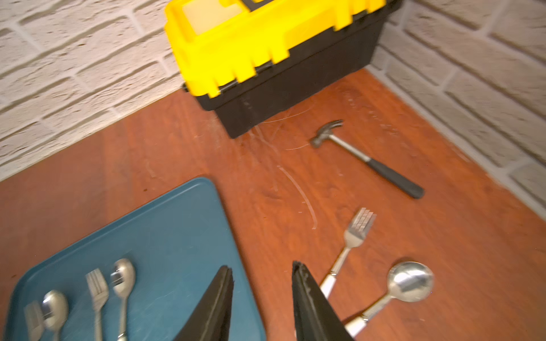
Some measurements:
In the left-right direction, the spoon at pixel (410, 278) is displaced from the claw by 183 mm to the right.
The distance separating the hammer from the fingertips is 279 mm.
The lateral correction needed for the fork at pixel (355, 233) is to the right.
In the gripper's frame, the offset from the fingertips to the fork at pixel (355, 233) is 129 mm to the right, 113 mm down and 143 mm forward.
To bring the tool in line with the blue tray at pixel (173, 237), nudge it left.
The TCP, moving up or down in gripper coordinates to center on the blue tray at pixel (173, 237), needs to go 157 mm down.
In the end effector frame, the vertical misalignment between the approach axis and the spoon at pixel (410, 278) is 136 mm down.
